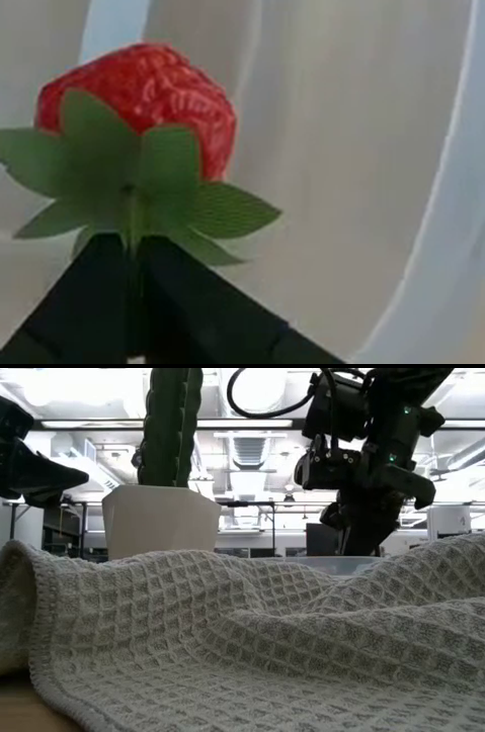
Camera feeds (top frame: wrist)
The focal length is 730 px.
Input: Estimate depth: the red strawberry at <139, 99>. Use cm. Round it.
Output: roughly 12 centimetres
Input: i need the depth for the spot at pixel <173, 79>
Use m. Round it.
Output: roughly 0.12 metres
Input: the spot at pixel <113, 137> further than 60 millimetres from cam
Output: yes
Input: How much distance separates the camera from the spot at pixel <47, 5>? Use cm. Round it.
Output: roughly 15 centimetres
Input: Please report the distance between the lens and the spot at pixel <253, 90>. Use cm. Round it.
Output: roughly 16 centimetres
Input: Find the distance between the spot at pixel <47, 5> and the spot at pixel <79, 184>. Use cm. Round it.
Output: roughly 5 centimetres
